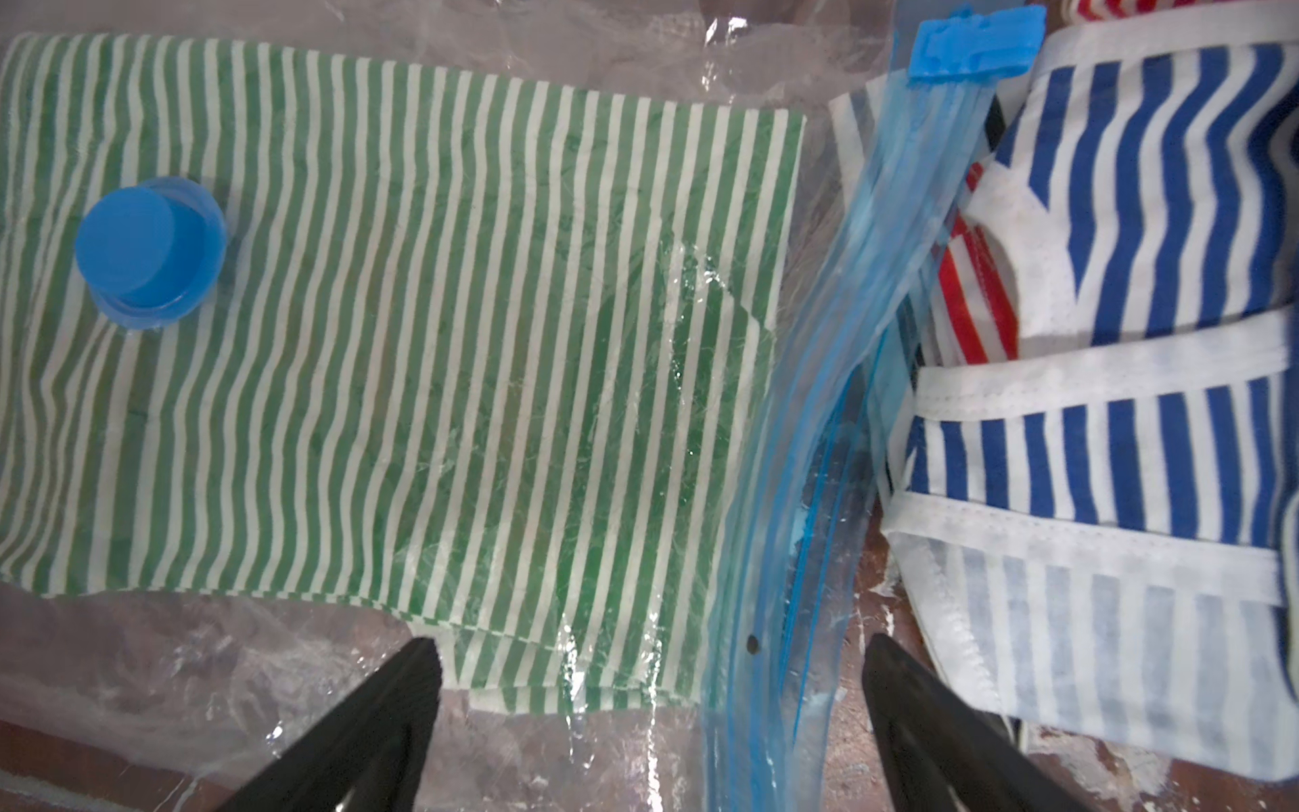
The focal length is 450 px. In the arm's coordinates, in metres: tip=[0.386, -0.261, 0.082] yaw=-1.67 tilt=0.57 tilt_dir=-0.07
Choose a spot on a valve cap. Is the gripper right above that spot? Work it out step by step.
Valve cap: at (147, 253)
Going straight down, the gripper lands at: (650, 575)
Gap right in the image ≈ -0.171 m
Gap up in the image ≈ 0.105 m
Image right, in the arm's axes = (cos(yaw), sin(yaw)) = (cos(-1.67), sin(-1.67)) = (-0.099, -0.995)
Image up, in the arm's axes = (-sin(yaw), cos(yaw)) = (0.995, -0.099)
Move = gap right * image right + gap up * image up = -0.171 * (-0.099, -0.995) + 0.105 * (0.995, -0.099) = (0.121, 0.160) m
Goal = tip + move = (0.386, -0.261) + (0.121, 0.160) = (0.507, -0.101) m
Length of the move = sqrt(0.121^2 + 0.160^2) = 0.201 m
Lined up (within 0.02 m)? 0.201 >= 0.02, so no
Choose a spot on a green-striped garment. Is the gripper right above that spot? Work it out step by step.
Green-striped garment: at (423, 337)
Going straight down, the gripper lands at: (650, 575)
Gap right in the image ≈ -0.084 m
Gap up in the image ≈ 0.081 m
Image right, in the arm's axes = (cos(yaw), sin(yaw)) = (cos(-1.67), sin(-1.67)) = (-0.099, -0.995)
Image up, in the arm's axes = (-sin(yaw), cos(yaw)) = (0.995, -0.099)
Move = gap right * image right + gap up * image up = -0.084 * (-0.099, -0.995) + 0.081 * (0.995, -0.099) = (0.089, 0.076) m
Goal = tip + move = (0.386, -0.261) + (0.089, 0.076) = (0.475, -0.185) m
Length of the move = sqrt(0.089^2 + 0.076^2) = 0.117 m
Lined up (within 0.02 m)? 0.117 >= 0.02, so no
